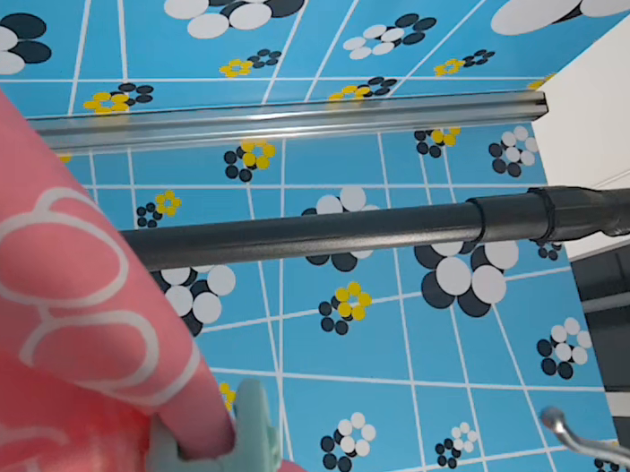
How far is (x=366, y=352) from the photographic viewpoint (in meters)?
0.770

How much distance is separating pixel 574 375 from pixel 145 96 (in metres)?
0.621

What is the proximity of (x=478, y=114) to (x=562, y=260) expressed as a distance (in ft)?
0.694

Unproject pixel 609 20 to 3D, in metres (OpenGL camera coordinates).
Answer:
(0.321, 0.229, -0.756)

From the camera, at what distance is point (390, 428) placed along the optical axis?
0.753 metres

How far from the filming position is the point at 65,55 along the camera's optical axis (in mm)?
580

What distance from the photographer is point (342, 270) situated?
79.2 cm

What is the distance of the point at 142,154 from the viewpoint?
30.07 inches

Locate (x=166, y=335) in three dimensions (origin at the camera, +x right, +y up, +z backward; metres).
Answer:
(-0.025, -0.015, -0.096)

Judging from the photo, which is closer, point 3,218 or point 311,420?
point 3,218

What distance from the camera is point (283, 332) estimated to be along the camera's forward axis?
750 millimetres

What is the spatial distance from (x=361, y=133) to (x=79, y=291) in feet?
2.567

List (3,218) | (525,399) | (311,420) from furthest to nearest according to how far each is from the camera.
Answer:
(525,399) → (311,420) → (3,218)

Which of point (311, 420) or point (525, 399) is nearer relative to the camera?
point (311, 420)

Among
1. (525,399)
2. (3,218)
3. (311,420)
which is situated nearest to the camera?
(3,218)

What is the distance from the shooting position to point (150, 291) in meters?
0.097

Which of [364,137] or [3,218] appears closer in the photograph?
[3,218]

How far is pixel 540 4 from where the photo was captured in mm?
694

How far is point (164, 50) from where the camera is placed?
2.022ft

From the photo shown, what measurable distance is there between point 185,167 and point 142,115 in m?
0.086

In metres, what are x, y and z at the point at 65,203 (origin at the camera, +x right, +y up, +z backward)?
(-0.041, 0.005, -0.092)

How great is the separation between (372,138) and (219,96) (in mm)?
233
